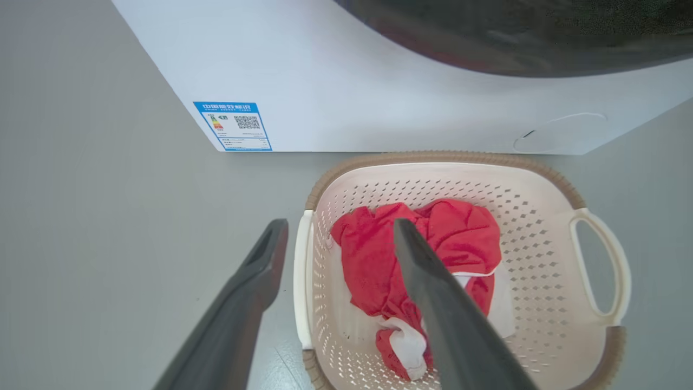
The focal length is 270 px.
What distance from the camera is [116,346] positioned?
339mm

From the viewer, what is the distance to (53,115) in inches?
18.29

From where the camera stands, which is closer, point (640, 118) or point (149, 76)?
point (640, 118)

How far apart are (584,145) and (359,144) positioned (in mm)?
374

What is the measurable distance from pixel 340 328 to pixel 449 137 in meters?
0.310

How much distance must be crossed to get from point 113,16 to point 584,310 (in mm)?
954

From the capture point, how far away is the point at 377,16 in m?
0.183

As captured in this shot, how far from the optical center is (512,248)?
0.359 metres

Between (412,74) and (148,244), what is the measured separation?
1.404 feet

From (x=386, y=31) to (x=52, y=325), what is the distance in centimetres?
54.2

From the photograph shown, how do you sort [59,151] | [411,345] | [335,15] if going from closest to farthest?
1. [335,15]
2. [411,345]
3. [59,151]

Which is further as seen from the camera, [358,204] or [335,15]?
[358,204]

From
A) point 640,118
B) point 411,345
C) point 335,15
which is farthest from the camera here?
point 640,118

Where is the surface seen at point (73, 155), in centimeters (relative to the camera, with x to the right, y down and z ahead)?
(-46.7, -8.6, 44.0)

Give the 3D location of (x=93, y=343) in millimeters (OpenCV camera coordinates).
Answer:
(-335, 184, 339)

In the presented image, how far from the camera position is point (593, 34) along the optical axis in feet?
0.613

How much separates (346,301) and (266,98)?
0.281m

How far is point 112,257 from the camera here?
384 mm

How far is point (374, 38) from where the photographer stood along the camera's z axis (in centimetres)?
23.6

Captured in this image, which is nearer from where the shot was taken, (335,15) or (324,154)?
(335,15)

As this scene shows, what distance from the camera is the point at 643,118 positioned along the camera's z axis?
1.169 ft

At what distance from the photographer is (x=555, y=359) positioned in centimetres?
27.5

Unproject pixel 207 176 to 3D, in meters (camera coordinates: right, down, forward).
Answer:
(-0.225, -0.048, 0.434)
